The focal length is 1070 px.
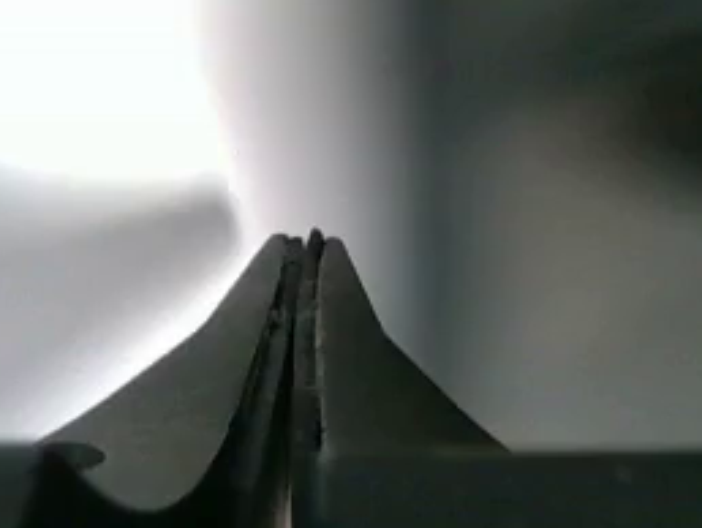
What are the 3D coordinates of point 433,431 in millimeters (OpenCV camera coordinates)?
(6, 13, 83)

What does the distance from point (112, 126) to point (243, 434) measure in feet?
0.24

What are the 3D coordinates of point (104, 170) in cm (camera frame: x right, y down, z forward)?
(-3.4, -1.3, 14.8)

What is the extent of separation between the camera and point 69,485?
0.126 feet

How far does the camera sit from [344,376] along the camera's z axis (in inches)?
3.76

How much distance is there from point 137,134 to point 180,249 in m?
0.02

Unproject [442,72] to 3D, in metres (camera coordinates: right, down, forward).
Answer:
(0.015, -0.032, 0.177)

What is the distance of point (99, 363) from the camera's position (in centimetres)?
16.4

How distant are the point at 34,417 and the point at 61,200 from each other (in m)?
0.04

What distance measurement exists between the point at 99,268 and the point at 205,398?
70 millimetres

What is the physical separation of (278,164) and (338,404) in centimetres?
8.5

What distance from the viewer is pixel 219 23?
148 mm

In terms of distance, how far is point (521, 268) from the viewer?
0.20 meters

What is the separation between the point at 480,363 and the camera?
215 millimetres

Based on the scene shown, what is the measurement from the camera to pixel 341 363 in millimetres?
98

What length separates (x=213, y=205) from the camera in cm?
16.5

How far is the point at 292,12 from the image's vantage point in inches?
6.16

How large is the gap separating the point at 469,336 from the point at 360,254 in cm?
3.2
